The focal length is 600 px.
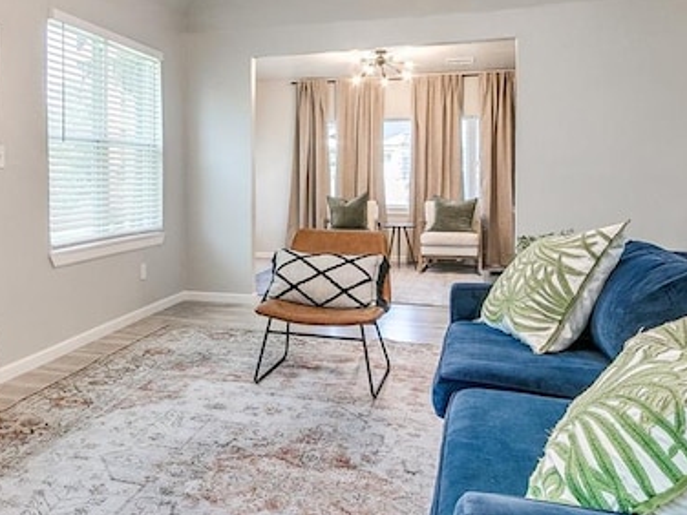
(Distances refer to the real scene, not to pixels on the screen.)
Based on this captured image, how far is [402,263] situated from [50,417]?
5.97 meters

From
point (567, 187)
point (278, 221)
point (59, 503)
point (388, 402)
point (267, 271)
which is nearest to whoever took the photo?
point (59, 503)

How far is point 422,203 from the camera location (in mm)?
8053

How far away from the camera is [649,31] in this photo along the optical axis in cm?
438

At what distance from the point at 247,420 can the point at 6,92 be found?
212cm

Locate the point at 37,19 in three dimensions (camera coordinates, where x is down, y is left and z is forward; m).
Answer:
(-1.37, 1.76, 3.09)

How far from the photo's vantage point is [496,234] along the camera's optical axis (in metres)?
7.81

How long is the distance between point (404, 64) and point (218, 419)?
17.8 feet

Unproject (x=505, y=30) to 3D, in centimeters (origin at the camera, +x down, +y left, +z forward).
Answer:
(-172, -119, 454)

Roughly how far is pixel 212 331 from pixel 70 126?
174 cm

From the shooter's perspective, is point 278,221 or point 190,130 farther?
point 278,221

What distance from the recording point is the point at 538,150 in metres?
4.64

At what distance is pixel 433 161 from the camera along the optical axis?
8031 millimetres

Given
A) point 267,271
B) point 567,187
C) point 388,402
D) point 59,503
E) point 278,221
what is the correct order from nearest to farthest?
point 59,503, point 388,402, point 567,187, point 267,271, point 278,221

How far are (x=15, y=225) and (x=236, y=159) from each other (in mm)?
2284

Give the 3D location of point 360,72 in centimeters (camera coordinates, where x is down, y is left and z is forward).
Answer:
(-229, -20, 723)

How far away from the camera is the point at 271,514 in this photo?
6.72ft

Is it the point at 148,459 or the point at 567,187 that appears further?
the point at 567,187

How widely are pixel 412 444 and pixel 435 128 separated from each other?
5921 mm

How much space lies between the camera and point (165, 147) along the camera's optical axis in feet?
15.5

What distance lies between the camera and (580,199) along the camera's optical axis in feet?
15.2

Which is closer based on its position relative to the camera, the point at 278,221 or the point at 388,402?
the point at 388,402

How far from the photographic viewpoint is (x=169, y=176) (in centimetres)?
484
